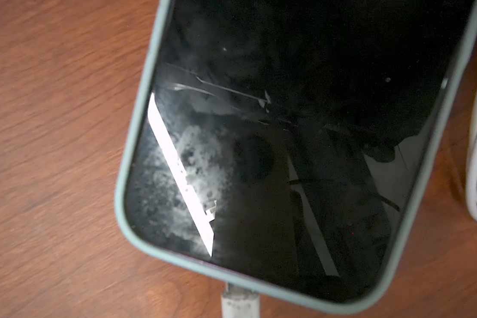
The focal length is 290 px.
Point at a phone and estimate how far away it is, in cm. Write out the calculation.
Location: (313, 40)
Endpoints: (149, 51), (440, 135)
Size in pixels = √((440 - 149)² + (135 - 51)²) = 303 px
Actual size ≈ 7.6 cm
Depth = focal length · actual size / size in pixels = 290 · 7.6 / 303 = 7.3 cm
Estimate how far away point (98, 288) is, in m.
0.139
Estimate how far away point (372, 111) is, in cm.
7.3
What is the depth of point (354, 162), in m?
0.074
